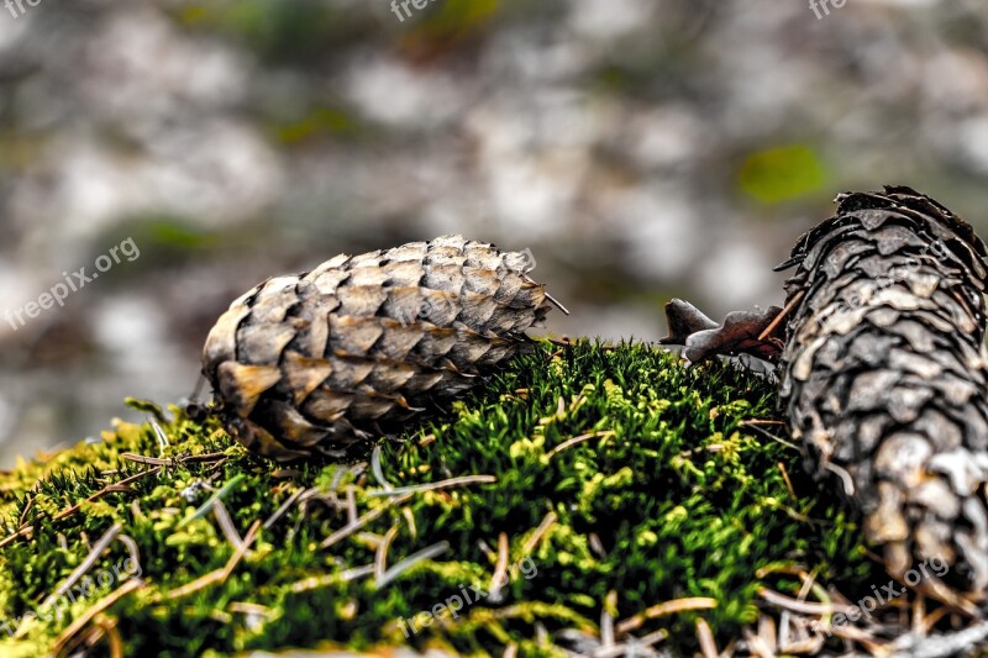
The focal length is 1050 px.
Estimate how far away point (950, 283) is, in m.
0.252
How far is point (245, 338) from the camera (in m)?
0.254
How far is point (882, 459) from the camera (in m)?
0.218
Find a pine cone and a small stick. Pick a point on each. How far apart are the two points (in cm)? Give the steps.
Pine cone: pixel (366, 342), depth ≈ 25.9 cm
Small stick: pixel (434, 485), depth ≈ 23.5 cm
Difference across the image ≈ 3.7 cm
Depth difference = 25.9 - 23.5 = 2.4 cm
Distance = √(difference across the image² + depth difference²) = √(3.7² + 2.4²) = 4.4 cm
